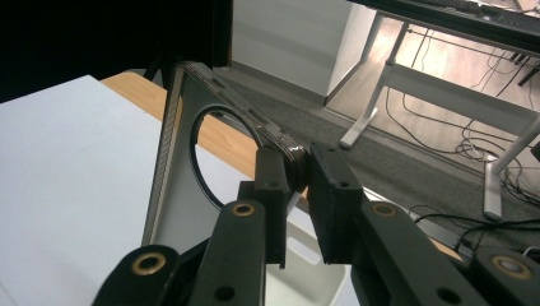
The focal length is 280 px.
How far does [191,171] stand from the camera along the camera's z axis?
15.5 cm

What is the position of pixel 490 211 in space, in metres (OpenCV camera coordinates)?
(1.056, 0.279, 1.310)

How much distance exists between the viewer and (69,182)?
405mm

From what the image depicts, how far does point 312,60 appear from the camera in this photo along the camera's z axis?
1.687 m

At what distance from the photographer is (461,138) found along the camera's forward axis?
1.766m

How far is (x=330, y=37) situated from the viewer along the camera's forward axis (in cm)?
155.2

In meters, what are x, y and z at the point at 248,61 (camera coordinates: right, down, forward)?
(-0.143, -0.634, 1.937)

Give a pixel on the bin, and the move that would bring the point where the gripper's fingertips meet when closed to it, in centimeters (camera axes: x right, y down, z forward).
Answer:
(308, 270), offset (3.2, 11.5, 17.2)

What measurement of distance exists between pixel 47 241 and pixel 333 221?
40.3cm

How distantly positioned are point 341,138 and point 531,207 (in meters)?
1.009

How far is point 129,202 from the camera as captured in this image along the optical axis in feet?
1.293

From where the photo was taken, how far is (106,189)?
40.4 cm

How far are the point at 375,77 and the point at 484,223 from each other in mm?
1362

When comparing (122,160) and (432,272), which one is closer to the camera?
(432,272)

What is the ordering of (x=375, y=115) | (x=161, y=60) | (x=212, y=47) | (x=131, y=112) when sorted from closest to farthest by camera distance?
(x=131, y=112), (x=212, y=47), (x=161, y=60), (x=375, y=115)

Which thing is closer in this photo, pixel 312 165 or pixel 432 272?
pixel 432 272

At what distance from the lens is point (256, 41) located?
5.938 ft

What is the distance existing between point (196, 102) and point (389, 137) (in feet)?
5.646

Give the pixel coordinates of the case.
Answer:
[171, 196]
